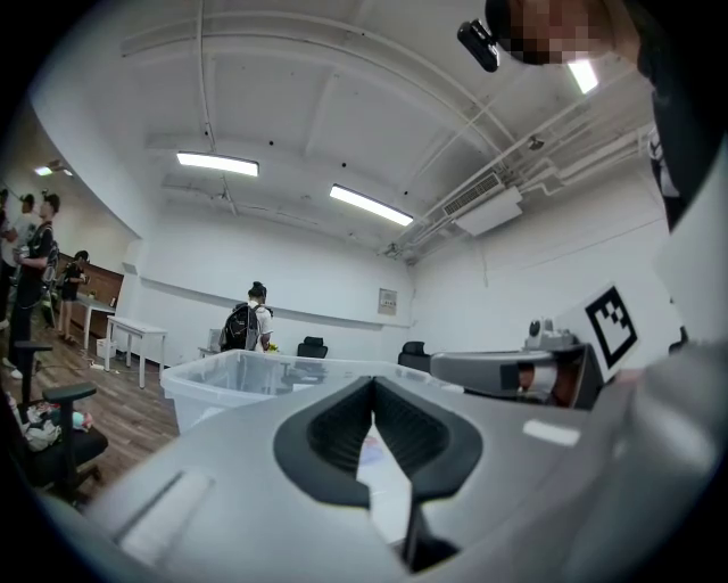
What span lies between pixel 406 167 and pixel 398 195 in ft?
1.416

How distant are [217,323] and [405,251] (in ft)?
12.633

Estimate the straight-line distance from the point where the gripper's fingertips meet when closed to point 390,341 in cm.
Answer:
361.9

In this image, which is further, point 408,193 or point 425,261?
point 425,261

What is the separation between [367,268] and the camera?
141.02 inches

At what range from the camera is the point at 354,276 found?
3418mm

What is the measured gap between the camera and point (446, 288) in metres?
3.071

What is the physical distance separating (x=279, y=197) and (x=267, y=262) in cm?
116.9

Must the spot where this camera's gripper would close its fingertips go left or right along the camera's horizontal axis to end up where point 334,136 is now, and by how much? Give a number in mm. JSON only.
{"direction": "left", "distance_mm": 429}

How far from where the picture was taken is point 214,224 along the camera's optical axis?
241.4 centimetres

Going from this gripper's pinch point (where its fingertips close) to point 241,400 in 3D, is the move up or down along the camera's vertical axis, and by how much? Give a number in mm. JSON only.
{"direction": "down", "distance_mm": 109}

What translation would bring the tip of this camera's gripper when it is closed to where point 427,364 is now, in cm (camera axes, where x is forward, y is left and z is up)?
(159.6, -62.0, -74.8)

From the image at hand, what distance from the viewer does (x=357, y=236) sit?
3139 millimetres

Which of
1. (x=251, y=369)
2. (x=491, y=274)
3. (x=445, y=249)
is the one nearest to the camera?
(x=251, y=369)

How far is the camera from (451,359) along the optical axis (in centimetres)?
14.5

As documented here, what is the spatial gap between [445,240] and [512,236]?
1320mm

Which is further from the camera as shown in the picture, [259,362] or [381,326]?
[381,326]

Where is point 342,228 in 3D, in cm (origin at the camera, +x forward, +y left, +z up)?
(304.4, 47.3, 115.0)

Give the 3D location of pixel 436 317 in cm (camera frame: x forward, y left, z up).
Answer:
(316.1, -130.4, -51.5)

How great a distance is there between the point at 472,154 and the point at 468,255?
163.2cm

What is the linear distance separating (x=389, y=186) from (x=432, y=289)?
211.7 cm

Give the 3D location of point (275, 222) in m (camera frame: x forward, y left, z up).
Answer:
(2.942, 1.784, 1.307)

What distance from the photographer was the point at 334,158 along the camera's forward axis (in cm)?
201.3

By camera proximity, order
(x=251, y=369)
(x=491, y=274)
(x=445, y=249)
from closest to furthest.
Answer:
(x=251, y=369), (x=491, y=274), (x=445, y=249)

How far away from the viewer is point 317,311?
9.862 feet

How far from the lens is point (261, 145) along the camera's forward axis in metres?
1.690

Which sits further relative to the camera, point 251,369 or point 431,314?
point 431,314
